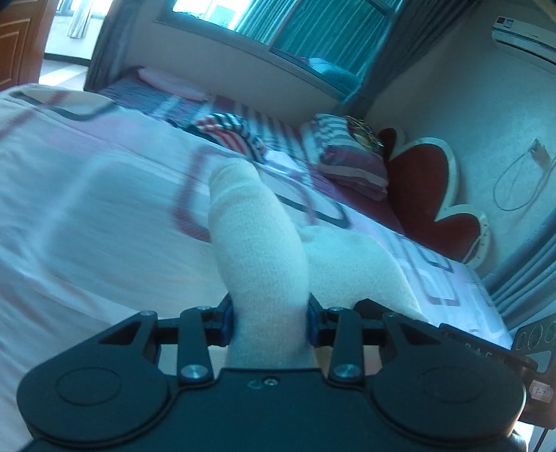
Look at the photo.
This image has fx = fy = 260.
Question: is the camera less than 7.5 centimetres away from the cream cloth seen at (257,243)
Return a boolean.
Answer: False

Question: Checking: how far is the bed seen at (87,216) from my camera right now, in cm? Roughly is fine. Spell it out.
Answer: Twenty-four centimetres

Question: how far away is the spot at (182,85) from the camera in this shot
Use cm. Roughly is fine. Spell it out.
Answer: One hundred forty-two centimetres

